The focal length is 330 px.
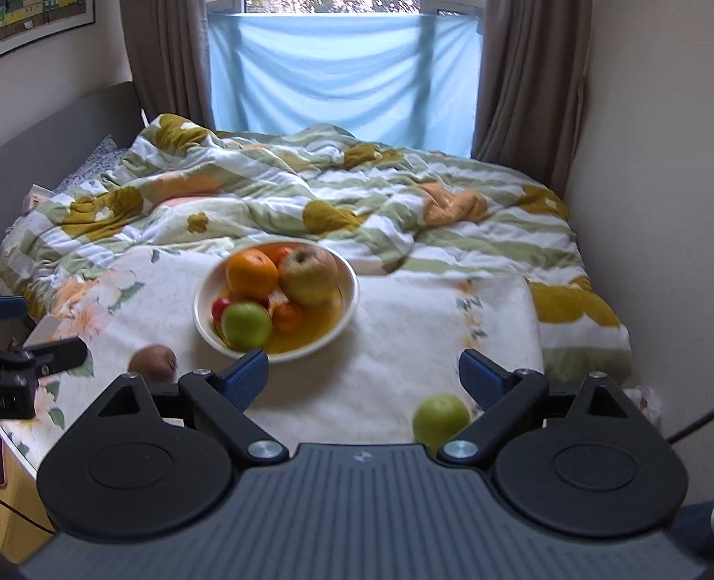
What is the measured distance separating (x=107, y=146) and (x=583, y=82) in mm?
2037

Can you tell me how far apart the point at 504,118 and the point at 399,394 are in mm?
1239

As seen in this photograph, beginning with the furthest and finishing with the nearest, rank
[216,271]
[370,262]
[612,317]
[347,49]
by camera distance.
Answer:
1. [347,49]
2. [370,262]
3. [612,317]
4. [216,271]

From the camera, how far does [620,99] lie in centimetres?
69.2

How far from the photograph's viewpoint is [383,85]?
1.320 m

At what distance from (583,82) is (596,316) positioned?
996 millimetres

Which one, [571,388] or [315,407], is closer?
[571,388]

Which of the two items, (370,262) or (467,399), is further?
(370,262)

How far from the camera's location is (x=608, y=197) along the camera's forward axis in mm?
833

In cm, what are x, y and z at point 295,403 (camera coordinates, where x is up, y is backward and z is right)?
(-12.6, -30.4, -6.4)

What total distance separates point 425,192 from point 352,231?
0.929 ft

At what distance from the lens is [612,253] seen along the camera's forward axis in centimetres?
80.0

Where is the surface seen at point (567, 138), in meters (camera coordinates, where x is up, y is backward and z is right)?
(0.539, -1.061, 0.821)

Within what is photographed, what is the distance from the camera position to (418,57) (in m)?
1.210

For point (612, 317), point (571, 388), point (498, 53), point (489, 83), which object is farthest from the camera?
point (489, 83)

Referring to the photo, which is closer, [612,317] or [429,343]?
[429,343]

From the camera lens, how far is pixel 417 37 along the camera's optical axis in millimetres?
1149

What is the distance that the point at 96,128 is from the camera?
1.058 m

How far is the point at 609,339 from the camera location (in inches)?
17.99

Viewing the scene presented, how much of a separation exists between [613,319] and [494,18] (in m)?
1.119

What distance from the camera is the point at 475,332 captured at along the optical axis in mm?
374

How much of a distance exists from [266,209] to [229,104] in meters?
1.029

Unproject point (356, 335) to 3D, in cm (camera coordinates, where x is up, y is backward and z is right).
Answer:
(-6.8, -37.0, -0.5)
